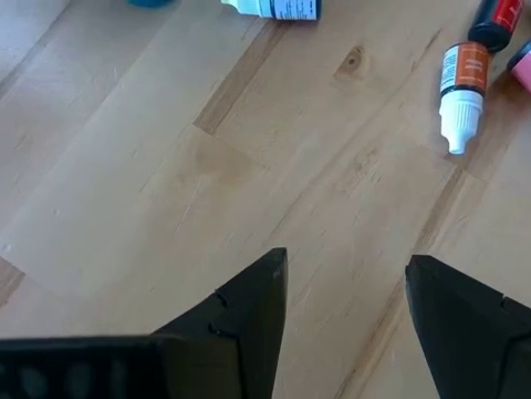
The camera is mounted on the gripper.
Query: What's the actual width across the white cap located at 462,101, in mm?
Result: 15mm.
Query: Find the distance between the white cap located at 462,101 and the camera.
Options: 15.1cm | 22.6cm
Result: 15.1cm
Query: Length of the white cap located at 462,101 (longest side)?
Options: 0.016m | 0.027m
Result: 0.027m
